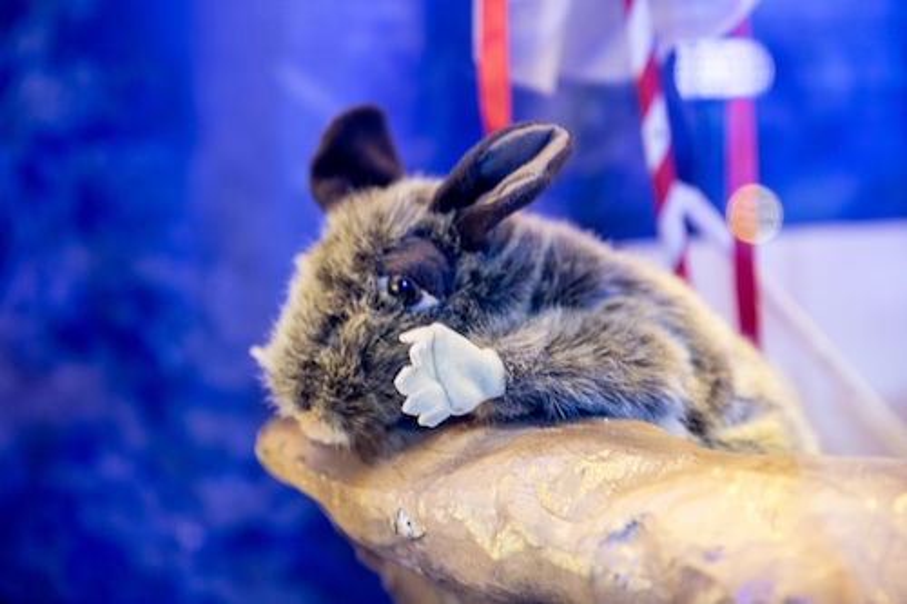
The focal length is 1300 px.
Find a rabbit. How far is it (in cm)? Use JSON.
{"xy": [497, 312], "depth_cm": 63.6}
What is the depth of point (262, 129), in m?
0.907
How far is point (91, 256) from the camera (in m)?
0.899
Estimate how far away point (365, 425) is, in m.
0.614
